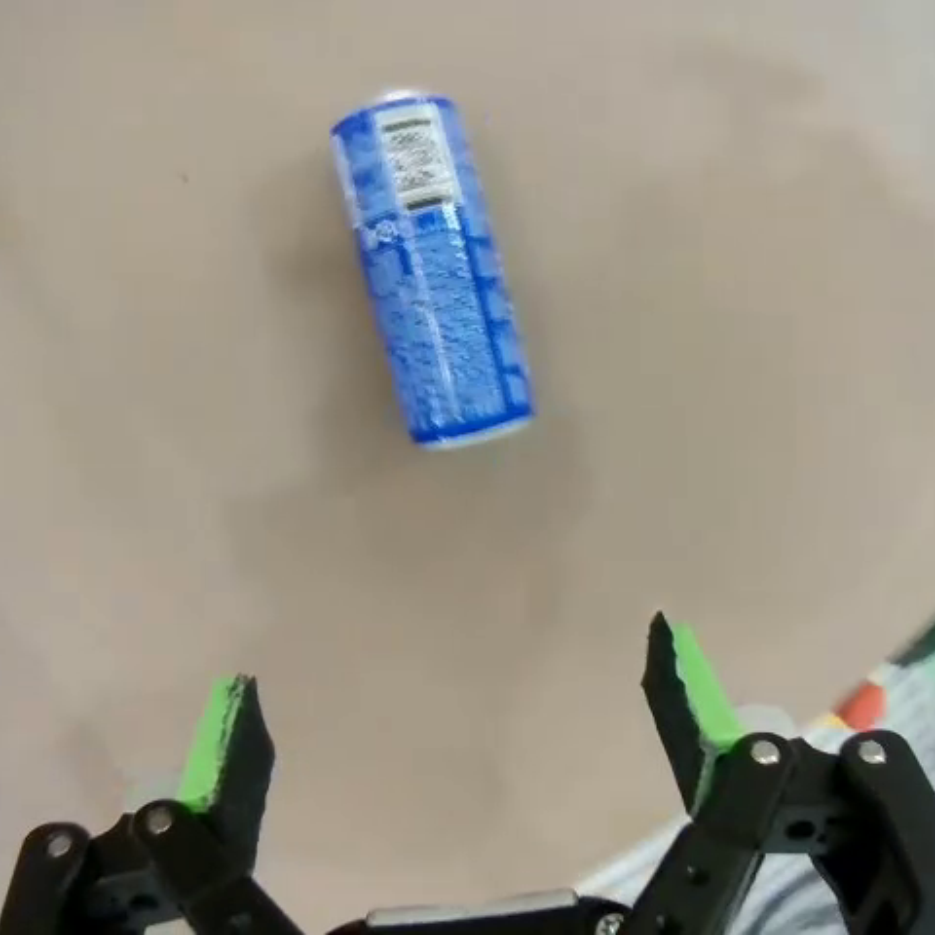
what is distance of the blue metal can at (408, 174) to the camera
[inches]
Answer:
It's 9.5 inches away.
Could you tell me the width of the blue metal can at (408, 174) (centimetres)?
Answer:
Around 4.9 centimetres across.
